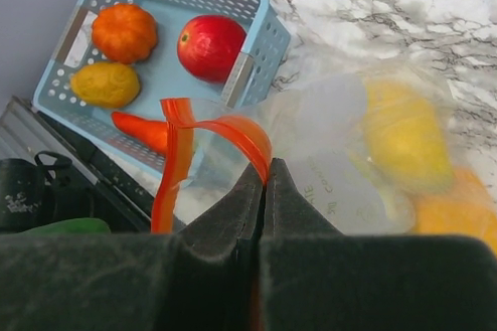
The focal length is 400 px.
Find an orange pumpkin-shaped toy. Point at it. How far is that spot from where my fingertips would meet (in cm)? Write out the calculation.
Where the fingertips would meet: pixel (269, 168), depth ≈ 14.9 cm
Orange pumpkin-shaped toy: pixel (125, 35), depth ≈ 50.2 cm
Forward = object depth - fingertip depth = 50.2 - 14.9 = 35.3 cm
Right of the fingertips ≈ -19.8 cm
Down from the fingertips ≈ -12.2 cm
Distance = sqrt(forward^2 + right^2 + down^2) = sqrt(35.3^2 + (-19.8)^2 + (-12.2)^2) = 42.3 cm
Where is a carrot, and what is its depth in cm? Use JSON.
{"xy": [152, 133], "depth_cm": 46.3}
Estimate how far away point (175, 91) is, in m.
0.515
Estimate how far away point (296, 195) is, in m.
0.107
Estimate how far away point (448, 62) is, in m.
0.377
